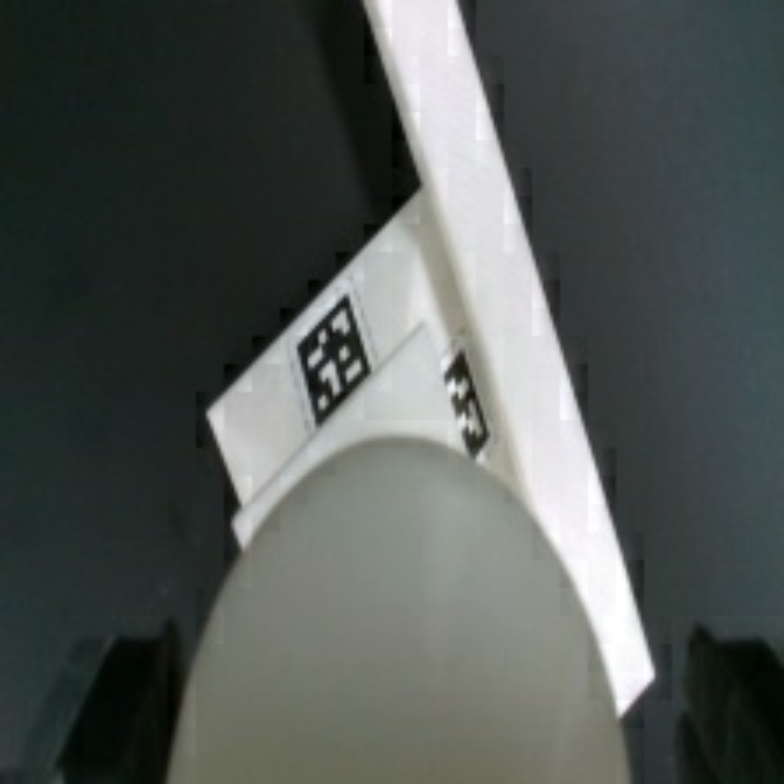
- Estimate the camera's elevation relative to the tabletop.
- Approx. 19.6 cm.
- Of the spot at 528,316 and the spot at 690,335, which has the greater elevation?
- The spot at 528,316.
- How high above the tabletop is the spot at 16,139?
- Approx. 0.0 cm.
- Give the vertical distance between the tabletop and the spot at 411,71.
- Approx. 3.0 cm.
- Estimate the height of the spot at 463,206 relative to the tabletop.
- Approx. 3.0 cm.
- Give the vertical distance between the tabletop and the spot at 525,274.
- Approx. 3.1 cm.
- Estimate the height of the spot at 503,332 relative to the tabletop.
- Approx. 3.0 cm.
